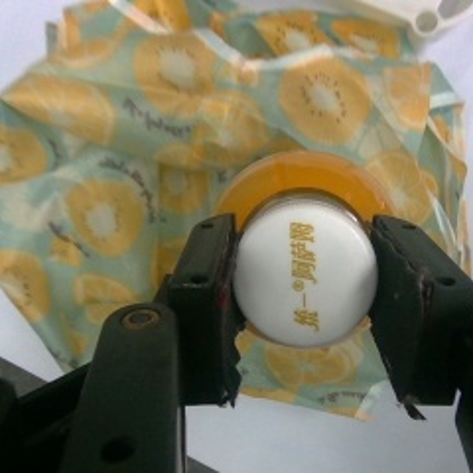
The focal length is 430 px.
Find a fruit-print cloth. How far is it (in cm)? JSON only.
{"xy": [182, 87], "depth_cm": 22.2}
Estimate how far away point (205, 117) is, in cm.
22.5
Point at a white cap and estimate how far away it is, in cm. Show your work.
Location: (306, 270)
Edge pixels: (304, 198), (304, 345)
Size in the image = 345 − 198 = 147 px
Physical size ≈ 3.3 cm
Distance = focal length × physical size / size in the image = 430 × 3.3 / 147 = 9.7 cm
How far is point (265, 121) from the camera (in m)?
0.22
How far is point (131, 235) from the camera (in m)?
0.25
